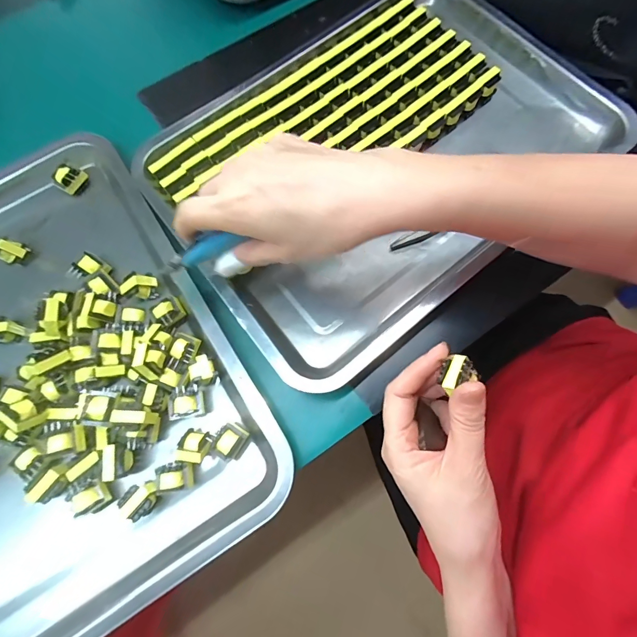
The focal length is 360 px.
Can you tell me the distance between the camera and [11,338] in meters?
0.33

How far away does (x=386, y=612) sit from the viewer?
4.269 feet

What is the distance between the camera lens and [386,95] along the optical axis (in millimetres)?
356

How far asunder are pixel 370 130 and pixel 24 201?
34.5 cm

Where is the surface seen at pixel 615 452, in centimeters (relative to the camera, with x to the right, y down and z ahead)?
(18.5, 8.3, 21.8)

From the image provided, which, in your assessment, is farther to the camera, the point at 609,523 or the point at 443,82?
the point at 443,82

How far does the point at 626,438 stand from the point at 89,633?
373mm

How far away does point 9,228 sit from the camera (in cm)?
36.9

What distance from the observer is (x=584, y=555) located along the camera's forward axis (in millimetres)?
199

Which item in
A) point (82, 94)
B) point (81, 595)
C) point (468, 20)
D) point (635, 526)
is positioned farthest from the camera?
point (82, 94)

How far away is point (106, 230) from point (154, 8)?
345 mm

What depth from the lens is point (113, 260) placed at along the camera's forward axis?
1.145 feet

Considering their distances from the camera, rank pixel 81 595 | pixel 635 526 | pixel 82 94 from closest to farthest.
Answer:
pixel 635 526 < pixel 81 595 < pixel 82 94

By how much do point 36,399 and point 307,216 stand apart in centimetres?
26.0

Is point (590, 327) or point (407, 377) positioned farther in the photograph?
point (590, 327)

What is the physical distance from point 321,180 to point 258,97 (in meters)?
0.22

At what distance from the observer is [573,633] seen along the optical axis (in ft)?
0.61

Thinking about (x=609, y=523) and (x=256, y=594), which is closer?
(x=609, y=523)

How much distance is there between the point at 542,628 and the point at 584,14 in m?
0.51

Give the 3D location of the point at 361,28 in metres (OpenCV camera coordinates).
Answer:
(0.046, -0.302, 0.376)

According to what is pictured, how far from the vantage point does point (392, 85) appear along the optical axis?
35.8 cm

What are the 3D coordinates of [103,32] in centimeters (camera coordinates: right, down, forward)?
(-27.6, -37.0, 48.5)

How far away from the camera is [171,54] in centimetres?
52.1
